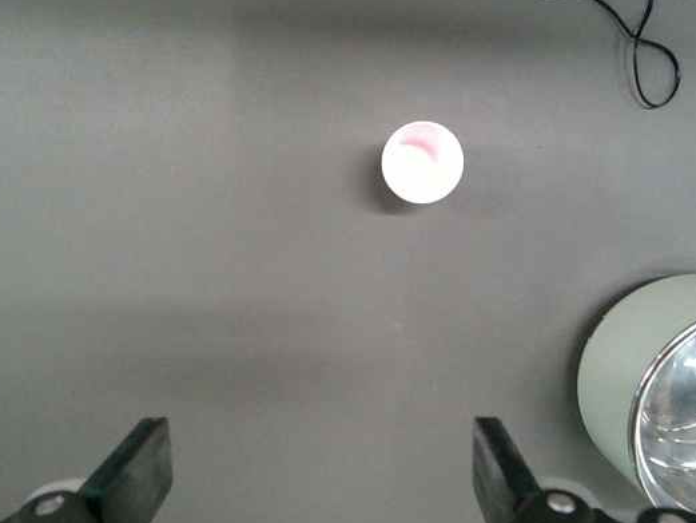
Input: How far does the light cup at (422, 163) sit from the spot at (72, 19)? Tell me briefly.
Output: About 40.6 centimeters apart.
Input: For this image, is the camera closer to the spot at (87, 209) or not, when compared with the spot at (80, 495)? Reply YES or NO.
Output: NO.
Input: How far is the light cup at (422, 163) from where the picture was taken? Tell me briefly.
Output: Maybe 56.1 centimeters.
